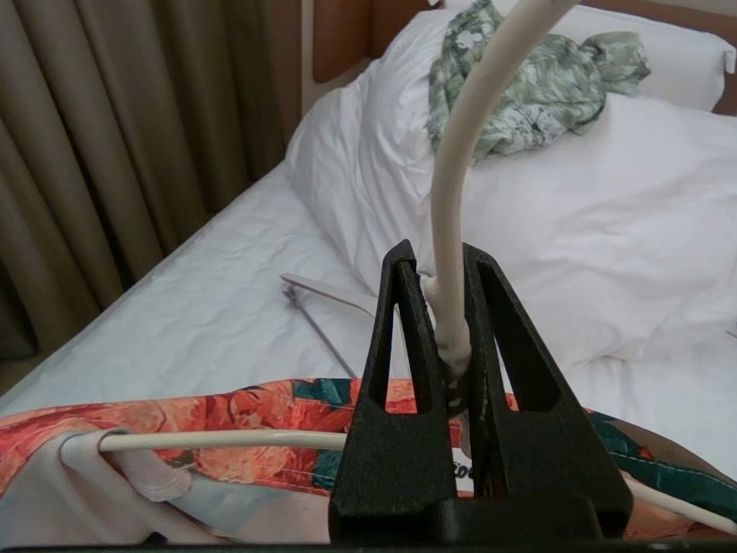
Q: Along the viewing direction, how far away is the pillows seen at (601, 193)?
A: 831 mm from the camera.
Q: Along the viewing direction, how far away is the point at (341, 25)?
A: 1369 mm from the camera.
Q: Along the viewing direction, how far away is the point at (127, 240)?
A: 1586 mm from the camera.
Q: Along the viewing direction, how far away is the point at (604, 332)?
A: 846 mm from the camera.
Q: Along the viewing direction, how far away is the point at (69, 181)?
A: 1401 mm from the camera.
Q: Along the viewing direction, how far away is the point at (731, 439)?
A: 802 mm from the camera.
